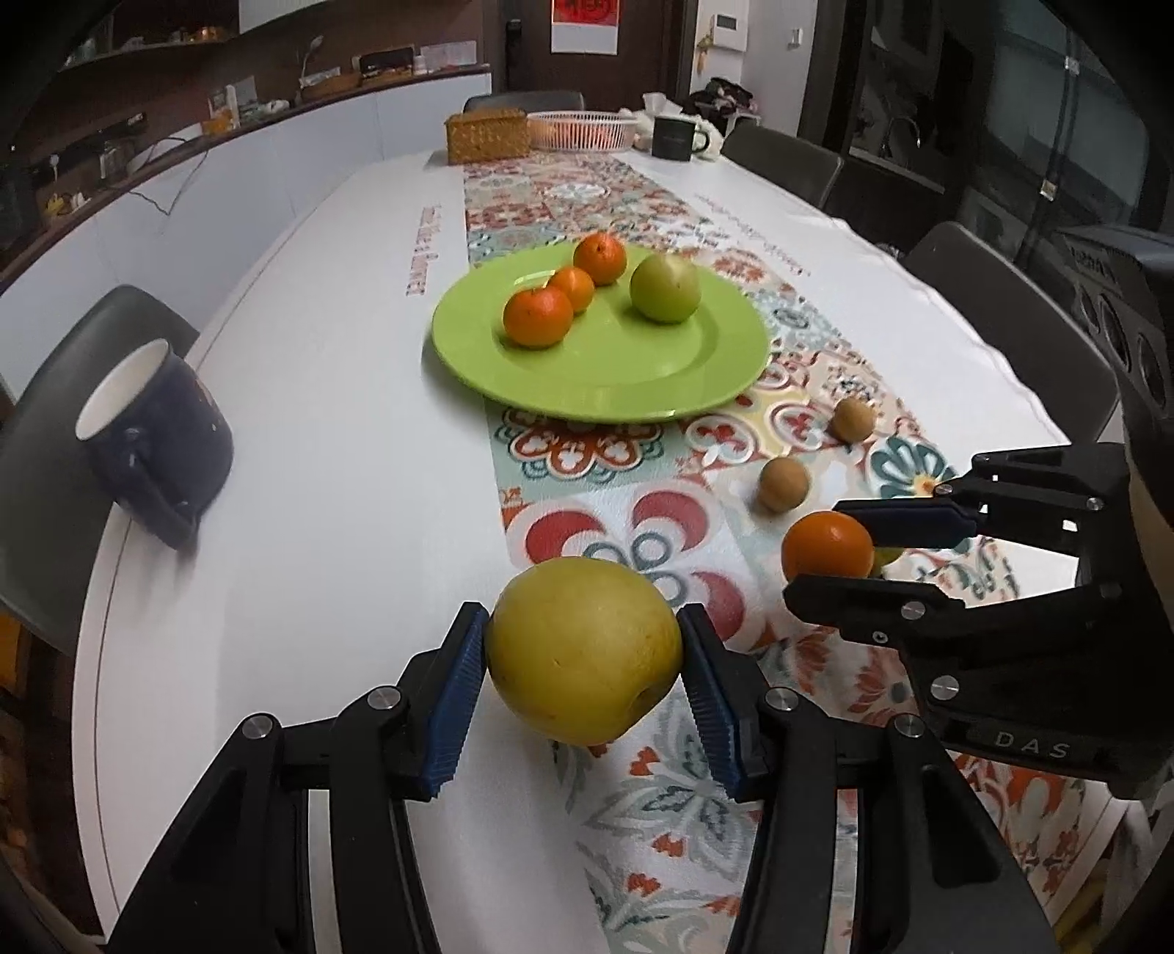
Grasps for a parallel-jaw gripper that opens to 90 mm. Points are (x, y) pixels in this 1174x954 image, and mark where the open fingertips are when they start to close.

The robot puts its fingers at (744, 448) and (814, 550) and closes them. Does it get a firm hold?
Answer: Yes

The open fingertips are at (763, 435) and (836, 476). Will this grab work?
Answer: No

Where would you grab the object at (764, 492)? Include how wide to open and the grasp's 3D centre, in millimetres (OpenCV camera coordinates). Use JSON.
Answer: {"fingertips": [[738, 470], [816, 520]], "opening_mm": 47, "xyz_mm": [96, -2, 207]}

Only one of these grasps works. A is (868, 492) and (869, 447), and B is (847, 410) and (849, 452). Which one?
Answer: B

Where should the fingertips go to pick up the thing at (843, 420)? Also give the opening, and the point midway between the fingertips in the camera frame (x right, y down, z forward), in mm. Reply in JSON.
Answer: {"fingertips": [[795, 402], [897, 454]], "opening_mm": 75, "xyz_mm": [163, -43, 239]}

